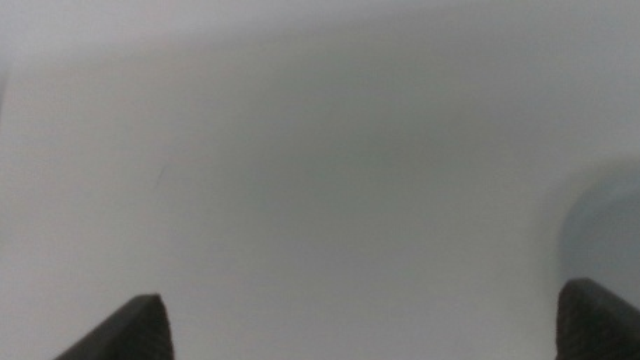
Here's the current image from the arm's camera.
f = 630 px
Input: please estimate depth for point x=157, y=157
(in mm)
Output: 557 mm
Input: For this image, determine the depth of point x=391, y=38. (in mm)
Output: 634 mm
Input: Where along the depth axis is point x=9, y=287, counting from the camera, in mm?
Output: 486 mm
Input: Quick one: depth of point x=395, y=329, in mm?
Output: 448 mm
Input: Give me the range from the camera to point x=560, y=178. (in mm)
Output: 523 mm
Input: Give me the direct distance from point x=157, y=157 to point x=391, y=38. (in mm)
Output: 257 mm
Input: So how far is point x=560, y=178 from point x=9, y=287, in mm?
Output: 441 mm
